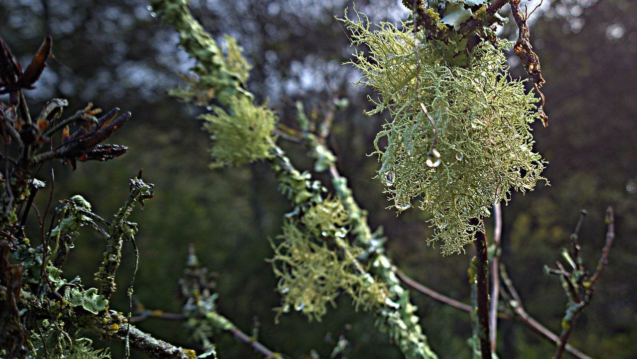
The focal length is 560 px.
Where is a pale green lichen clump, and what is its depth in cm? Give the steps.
Location: (461, 125)
Edges: (357, 13), (491, 204)
Size in pixels = sqrt((491 - 357)^2 + (204 - 13)^2) = 233 px
Real size: about 6.1 cm
Distance from the camera = focal length * real size / size in pixels = 560 * 6.1 / 233 = 14.7 cm
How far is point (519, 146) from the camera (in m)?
0.14
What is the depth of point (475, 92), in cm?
14.1
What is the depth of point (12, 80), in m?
0.12
